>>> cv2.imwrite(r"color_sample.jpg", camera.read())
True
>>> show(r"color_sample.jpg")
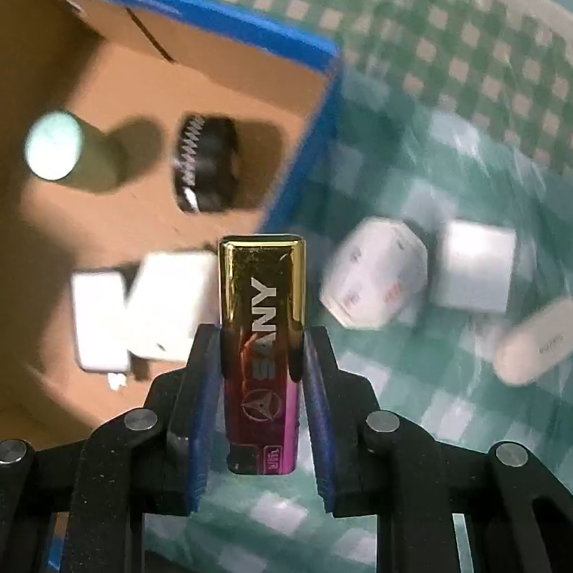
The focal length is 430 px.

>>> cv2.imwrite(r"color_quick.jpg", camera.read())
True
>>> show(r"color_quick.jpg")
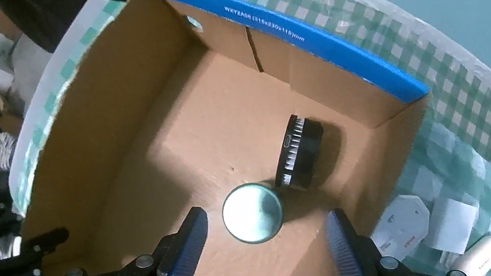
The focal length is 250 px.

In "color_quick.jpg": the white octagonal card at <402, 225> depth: 0.20 m.
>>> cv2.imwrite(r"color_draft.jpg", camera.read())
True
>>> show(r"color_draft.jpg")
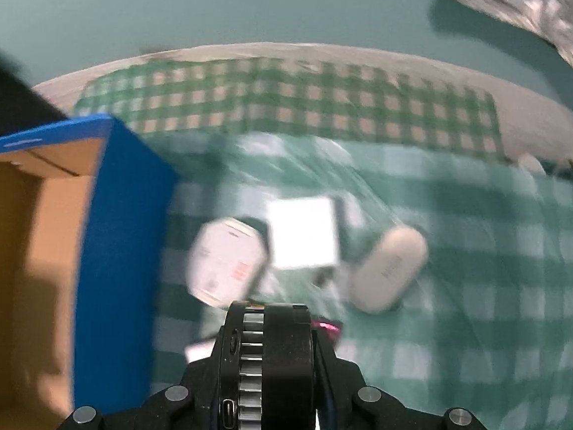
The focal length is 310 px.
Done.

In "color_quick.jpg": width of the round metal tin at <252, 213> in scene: 0.04 m.
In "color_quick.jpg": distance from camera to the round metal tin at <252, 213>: 0.17 m.
